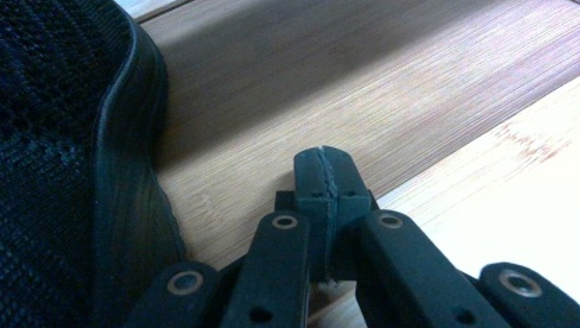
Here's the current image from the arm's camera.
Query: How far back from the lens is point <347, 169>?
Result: 8.5 centimetres
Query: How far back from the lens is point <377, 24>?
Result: 16.4 centimetres
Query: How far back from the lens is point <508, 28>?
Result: 14.7 centimetres
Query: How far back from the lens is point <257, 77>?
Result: 15.7 centimetres
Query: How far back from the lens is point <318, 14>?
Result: 17.7 centimetres
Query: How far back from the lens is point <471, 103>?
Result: 12.7 centimetres
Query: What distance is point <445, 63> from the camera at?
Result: 14.1 centimetres
